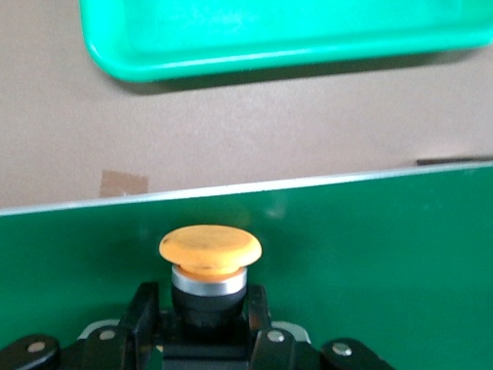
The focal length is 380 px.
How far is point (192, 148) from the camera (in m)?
0.237
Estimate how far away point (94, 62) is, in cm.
23.5
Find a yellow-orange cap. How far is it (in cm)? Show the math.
Position in the image: (208, 253)
Edges: (160, 252), (261, 252)
Size in pixels = 261 - 160 = 101 px
Actual size ≈ 3.7 cm
Depth = focal length * actual size / size in pixels = 380 * 3.7 / 101 = 13.9 cm
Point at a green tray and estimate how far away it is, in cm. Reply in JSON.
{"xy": [180, 4], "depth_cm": 23.5}
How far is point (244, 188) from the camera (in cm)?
17.2
